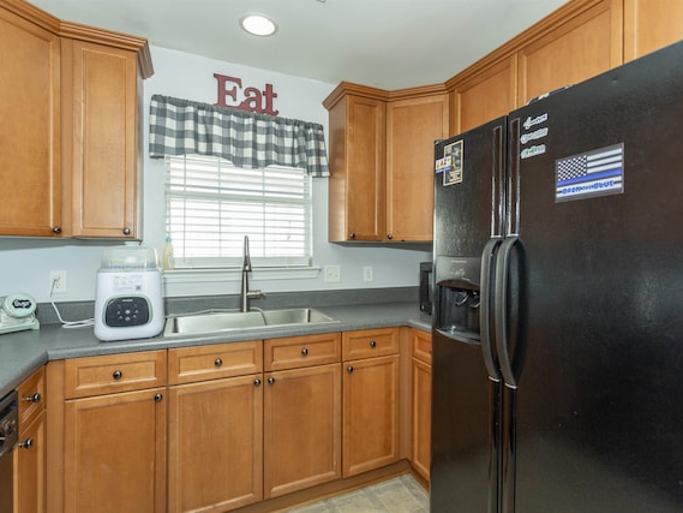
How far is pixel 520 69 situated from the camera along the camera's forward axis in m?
1.66

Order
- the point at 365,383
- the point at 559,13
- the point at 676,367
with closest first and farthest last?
the point at 676,367
the point at 559,13
the point at 365,383

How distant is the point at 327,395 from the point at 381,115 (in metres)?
1.68

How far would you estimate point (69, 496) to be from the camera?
1440 mm

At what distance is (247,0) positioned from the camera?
1663 millimetres

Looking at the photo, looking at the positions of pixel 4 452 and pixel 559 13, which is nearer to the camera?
pixel 4 452

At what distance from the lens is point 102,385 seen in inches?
58.3

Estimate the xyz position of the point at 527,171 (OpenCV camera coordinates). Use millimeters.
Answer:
(524, -239, 999)

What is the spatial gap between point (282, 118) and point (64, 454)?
199 cm

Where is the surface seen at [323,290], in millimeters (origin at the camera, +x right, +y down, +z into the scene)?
(-116, 226, 2451)

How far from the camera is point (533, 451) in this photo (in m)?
0.96

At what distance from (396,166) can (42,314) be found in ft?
6.74

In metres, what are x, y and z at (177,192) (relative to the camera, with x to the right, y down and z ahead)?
(-0.94, -0.37, 2.15)

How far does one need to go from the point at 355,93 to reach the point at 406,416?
1.91m

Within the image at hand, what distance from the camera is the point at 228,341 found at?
1651 mm

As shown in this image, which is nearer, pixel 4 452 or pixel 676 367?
pixel 676 367

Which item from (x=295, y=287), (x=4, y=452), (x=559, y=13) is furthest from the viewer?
(x=295, y=287)

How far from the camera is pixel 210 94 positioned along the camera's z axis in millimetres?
2198

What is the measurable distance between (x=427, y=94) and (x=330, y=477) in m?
2.23

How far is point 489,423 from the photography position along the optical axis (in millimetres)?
1125

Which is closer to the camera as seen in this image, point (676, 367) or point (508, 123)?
point (676, 367)

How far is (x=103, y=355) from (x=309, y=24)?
176 centimetres

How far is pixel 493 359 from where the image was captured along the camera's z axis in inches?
41.9
